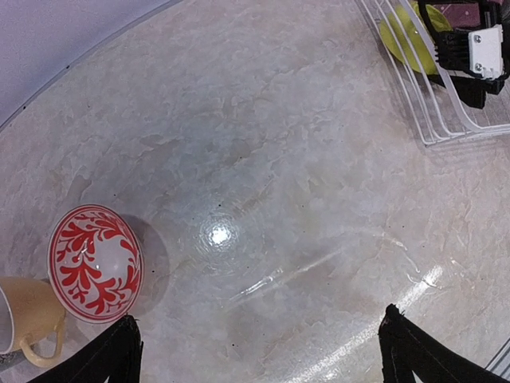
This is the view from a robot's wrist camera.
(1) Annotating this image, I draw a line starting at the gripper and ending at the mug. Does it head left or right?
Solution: Left
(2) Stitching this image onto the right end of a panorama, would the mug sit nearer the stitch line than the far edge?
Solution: Yes
